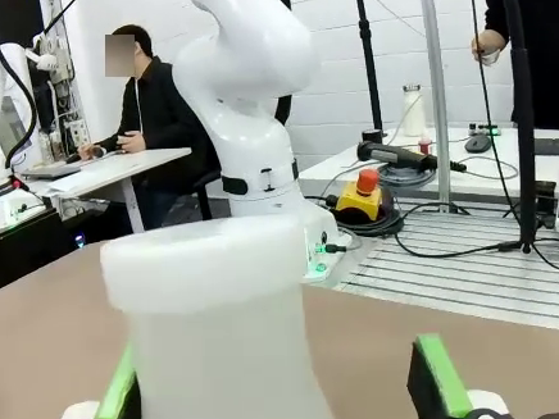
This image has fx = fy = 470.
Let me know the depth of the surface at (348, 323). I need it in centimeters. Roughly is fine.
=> Its depth is about 36cm.
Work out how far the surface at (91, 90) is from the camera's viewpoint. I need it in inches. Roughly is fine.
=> Somewhere near 161in.
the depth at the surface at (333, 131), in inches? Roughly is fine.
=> 113in or so.
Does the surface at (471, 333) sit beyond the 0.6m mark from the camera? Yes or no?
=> no
